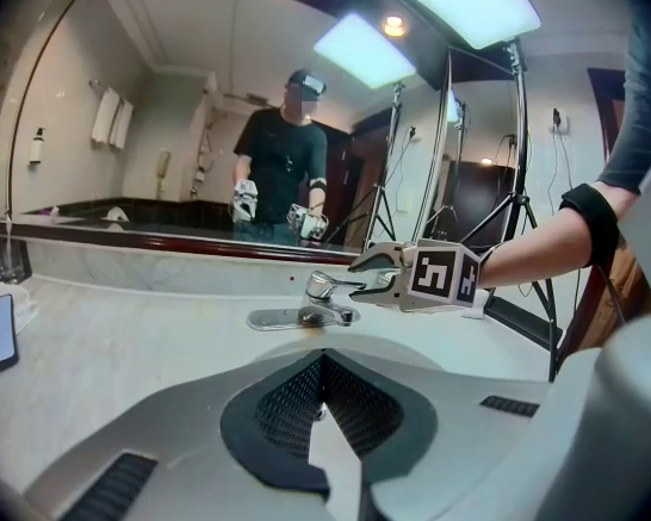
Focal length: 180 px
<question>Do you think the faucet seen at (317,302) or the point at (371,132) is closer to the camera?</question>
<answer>The faucet seen at (317,302).</answer>
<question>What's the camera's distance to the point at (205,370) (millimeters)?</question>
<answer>Approx. 204 mm.</answer>
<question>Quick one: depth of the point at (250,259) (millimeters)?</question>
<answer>Approx. 380 mm.</answer>
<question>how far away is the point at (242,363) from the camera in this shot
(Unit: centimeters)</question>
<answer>Approx. 23.9 cm.</answer>
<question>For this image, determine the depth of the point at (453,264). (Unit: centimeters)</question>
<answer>Approx. 16.6 cm.</answer>
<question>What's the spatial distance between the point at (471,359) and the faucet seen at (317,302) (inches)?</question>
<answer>Approx. 15.2 in.</answer>
